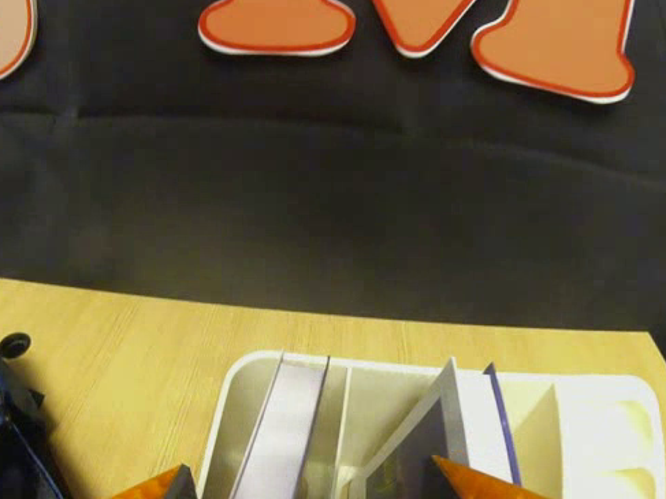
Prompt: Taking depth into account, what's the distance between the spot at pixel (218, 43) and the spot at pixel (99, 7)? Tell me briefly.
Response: The distance is about 11.3 centimeters.

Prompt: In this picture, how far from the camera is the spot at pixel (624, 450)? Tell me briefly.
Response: Somewhere near 25.1 centimeters.

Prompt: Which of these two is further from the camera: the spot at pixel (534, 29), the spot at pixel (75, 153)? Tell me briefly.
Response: Probably the spot at pixel (75, 153).

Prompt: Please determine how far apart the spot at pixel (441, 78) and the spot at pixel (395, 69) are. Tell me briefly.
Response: My estimate is 3.7 centimeters.

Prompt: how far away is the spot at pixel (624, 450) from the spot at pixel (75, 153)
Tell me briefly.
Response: Best guess: 60.1 centimeters.

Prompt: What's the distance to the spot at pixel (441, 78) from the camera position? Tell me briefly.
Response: About 32.1 centimeters.

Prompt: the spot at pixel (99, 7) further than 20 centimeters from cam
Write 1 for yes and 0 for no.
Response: 1

